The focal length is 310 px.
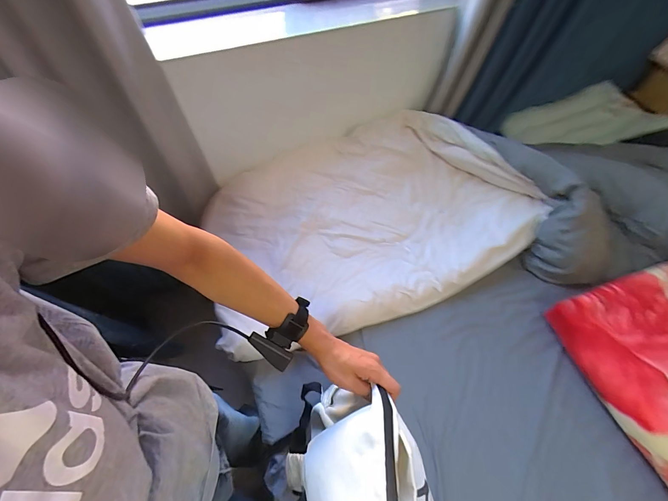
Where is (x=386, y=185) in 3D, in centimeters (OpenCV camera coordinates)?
(17.0, -21.1, 101.9)

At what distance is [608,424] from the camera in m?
0.829

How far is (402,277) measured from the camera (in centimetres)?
95.1

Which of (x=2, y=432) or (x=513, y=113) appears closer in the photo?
(x=2, y=432)

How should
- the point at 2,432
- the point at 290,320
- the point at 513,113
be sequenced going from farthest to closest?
the point at 513,113
the point at 290,320
the point at 2,432

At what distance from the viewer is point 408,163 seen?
1034mm

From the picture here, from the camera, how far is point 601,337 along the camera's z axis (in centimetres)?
83.4

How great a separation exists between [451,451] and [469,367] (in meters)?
0.219

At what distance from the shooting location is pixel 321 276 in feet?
3.012

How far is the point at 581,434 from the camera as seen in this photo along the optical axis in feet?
2.678

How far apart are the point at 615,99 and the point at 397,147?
2.642ft

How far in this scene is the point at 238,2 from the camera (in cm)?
81.6

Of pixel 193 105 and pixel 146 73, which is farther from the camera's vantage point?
pixel 193 105

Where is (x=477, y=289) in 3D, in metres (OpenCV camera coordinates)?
(0.439, 0.119, 0.957)

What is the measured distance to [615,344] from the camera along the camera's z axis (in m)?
0.817

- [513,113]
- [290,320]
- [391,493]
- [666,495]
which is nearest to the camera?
[391,493]

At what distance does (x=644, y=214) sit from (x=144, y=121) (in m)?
1.525

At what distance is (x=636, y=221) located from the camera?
40.13 inches

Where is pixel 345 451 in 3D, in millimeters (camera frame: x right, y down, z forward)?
(14, 250, 387)

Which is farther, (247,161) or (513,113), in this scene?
(513,113)

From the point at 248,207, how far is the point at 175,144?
26.9 centimetres

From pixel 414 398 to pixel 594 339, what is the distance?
1.679 ft

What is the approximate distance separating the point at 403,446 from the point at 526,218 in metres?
0.884
